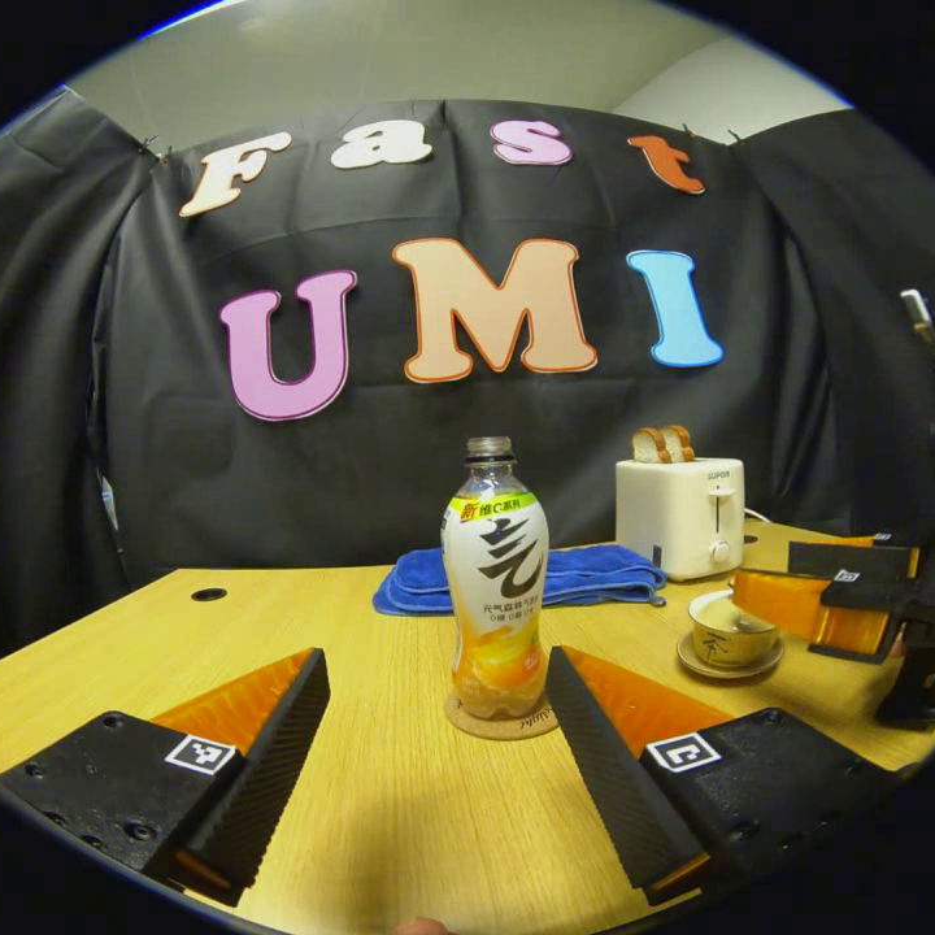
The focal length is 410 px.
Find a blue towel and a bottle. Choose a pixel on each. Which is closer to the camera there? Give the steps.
Blue towel: at (598, 573), depth ≈ 44.6 cm
Bottle: at (494, 527), depth ≈ 20.3 cm
Depths: 20.3 < 44.6
Answer: bottle
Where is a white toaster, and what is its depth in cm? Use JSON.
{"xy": [678, 498], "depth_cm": 43.2}
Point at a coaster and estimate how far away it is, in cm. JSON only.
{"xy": [534, 725], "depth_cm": 21.7}
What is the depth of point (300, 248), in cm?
69.6
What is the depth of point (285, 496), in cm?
71.6
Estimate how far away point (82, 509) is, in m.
0.612
